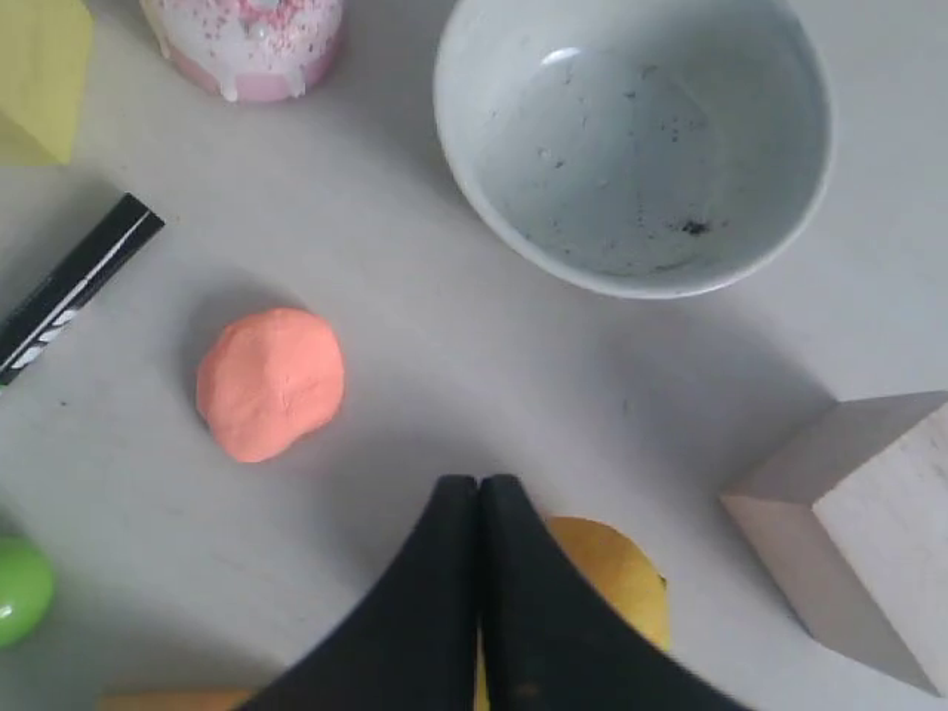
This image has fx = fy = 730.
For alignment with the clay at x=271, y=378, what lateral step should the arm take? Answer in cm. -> 6.5 centimeters to the left, approximately.
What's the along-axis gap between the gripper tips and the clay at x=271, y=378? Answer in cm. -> Around 11.7 centimeters forward.
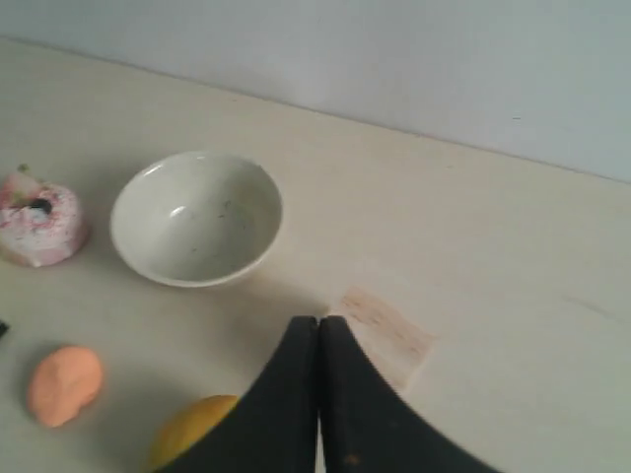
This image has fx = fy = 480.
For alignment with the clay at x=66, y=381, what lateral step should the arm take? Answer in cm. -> 16.4 centimeters to the left, approximately.
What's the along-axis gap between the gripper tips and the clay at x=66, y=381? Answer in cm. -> Around 16.8 centimeters forward.
